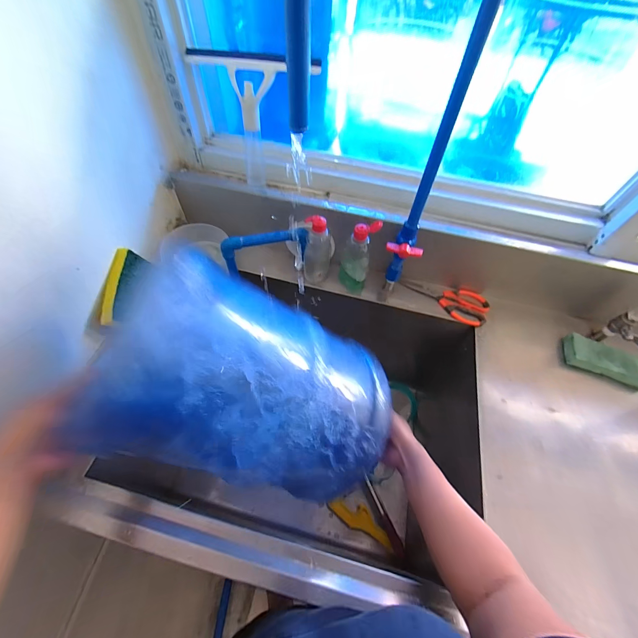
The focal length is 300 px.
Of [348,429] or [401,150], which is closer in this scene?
[348,429]

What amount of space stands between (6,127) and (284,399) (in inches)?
18.43

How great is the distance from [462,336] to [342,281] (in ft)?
0.984

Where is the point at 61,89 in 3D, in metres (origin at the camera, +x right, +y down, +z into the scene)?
(-0.361, -0.322, 0.418)

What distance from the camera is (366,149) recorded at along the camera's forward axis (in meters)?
0.808

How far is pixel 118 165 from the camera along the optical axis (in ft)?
1.743

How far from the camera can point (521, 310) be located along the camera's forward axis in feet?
2.228

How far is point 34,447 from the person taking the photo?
0.312 meters

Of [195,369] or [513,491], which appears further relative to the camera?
[513,491]

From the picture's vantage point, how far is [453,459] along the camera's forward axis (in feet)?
1.986

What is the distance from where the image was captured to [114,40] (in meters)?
0.478

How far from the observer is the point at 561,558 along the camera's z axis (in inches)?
17.22

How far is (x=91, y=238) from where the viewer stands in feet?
1.648

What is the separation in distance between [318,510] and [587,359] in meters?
0.699

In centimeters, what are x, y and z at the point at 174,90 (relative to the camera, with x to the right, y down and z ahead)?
(-27.8, -44.0, 57.2)

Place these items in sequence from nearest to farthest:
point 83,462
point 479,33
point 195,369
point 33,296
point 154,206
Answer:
1. point 195,369
2. point 479,33
3. point 33,296
4. point 83,462
5. point 154,206

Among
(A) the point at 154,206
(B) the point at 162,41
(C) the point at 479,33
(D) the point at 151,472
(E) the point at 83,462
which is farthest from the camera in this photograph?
(D) the point at 151,472

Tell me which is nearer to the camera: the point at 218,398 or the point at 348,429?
the point at 218,398

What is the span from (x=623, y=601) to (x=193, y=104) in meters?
1.099

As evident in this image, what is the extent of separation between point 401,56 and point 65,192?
1.895 m

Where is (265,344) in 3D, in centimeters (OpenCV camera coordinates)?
(-6.2, 2.9, 34.6)

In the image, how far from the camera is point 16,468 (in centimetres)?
29.6

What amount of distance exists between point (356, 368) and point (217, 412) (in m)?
0.202
